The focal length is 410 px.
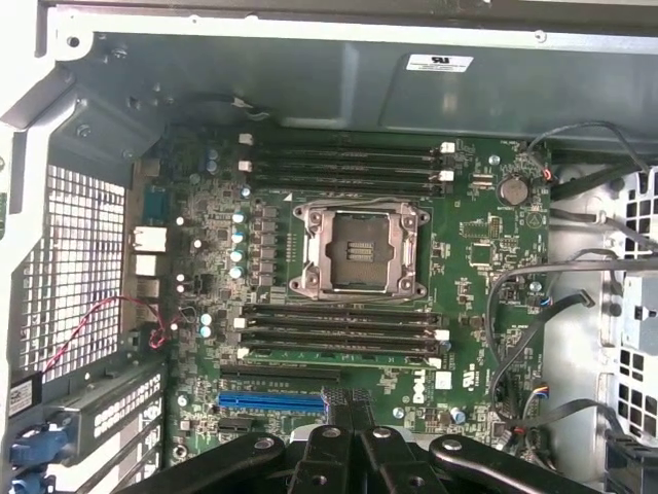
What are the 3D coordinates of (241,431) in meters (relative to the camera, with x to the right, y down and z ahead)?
(-0.065, 0.135, 0.302)

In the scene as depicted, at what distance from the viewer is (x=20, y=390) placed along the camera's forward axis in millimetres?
172

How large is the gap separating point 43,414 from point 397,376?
22.4cm

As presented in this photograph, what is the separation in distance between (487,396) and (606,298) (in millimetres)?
124

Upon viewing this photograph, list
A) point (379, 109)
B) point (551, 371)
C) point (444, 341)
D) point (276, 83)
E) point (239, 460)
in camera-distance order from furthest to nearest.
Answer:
1. point (551, 371)
2. point (444, 341)
3. point (379, 109)
4. point (276, 83)
5. point (239, 460)

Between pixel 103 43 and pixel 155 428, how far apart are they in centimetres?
25.4

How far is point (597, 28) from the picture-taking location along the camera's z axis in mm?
162

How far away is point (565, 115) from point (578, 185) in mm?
82

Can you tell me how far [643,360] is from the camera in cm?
29.0

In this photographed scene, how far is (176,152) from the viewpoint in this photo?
0.314 meters

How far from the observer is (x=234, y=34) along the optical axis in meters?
0.165

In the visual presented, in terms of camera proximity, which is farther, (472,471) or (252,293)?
(252,293)

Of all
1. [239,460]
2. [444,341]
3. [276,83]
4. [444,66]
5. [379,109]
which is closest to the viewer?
[239,460]

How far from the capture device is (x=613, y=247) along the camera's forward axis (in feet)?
1.046

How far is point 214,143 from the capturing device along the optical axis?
0.312 metres

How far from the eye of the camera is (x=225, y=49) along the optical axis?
191 millimetres

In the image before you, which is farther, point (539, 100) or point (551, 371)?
point (551, 371)

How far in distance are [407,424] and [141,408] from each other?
7.56 inches

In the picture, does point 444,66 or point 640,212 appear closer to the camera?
point 444,66

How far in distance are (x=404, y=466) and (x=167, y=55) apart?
8.09 inches

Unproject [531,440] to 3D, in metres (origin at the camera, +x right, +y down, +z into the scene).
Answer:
(0.153, 0.143, 0.303)

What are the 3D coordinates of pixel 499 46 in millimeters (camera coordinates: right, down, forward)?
(71, -85, 167)

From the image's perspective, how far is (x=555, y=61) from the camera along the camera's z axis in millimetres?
192
